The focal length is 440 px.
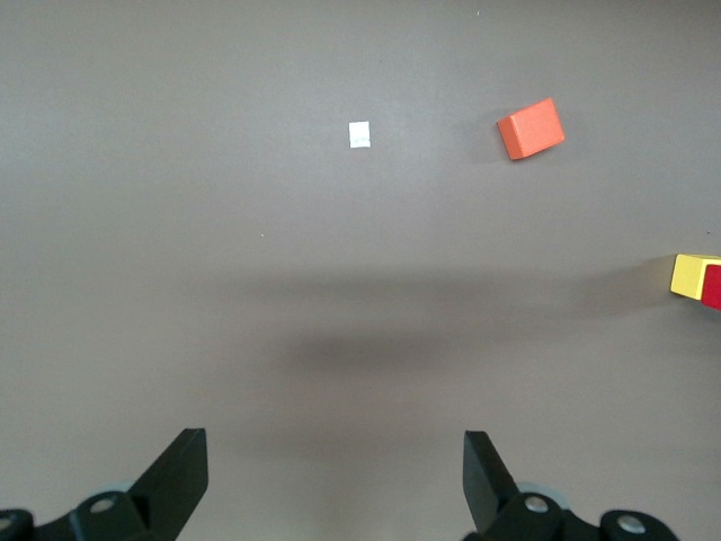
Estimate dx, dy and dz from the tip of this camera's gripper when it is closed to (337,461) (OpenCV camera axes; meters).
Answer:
(-0.027, 0.199, 0.446)

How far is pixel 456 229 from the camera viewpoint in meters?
0.542

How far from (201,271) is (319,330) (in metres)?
0.170

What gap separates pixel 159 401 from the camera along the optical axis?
59.5 centimetres

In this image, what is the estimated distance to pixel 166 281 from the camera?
1.837 ft

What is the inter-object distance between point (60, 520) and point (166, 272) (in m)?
0.490

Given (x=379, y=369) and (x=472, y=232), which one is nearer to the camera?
(x=472, y=232)

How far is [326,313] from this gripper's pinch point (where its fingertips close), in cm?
40.5

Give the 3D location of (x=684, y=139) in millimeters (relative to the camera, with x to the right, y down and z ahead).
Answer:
(383, -163, 517)

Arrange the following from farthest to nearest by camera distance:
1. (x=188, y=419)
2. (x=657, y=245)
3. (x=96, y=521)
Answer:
(x=188, y=419), (x=657, y=245), (x=96, y=521)

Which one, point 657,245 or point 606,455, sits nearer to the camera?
point 657,245

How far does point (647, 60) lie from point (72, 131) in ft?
2.237

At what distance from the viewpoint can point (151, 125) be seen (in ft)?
1.703

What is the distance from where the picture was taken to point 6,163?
1.742 ft

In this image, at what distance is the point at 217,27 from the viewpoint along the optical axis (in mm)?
496

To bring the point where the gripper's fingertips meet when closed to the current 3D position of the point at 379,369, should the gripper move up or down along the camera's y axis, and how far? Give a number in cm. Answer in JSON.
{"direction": "down", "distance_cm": 6.2}

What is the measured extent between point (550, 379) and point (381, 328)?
0.238 meters

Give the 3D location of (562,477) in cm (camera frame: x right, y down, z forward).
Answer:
(28.0, 28.5, 61.1)

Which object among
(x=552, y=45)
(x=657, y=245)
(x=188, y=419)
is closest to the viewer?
(x=552, y=45)

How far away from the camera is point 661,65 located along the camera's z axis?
500 mm

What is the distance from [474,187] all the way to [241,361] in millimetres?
375

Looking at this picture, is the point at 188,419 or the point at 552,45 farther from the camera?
the point at 188,419

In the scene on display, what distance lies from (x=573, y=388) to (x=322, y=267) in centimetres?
37.3

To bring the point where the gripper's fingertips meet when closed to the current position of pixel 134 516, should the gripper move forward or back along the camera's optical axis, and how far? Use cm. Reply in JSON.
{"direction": "back", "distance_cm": 6.3}

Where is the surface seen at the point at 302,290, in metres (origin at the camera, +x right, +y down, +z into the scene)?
(-0.079, 0.019, 0.561)

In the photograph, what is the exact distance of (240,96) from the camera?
511 millimetres

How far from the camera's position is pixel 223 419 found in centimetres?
59.9
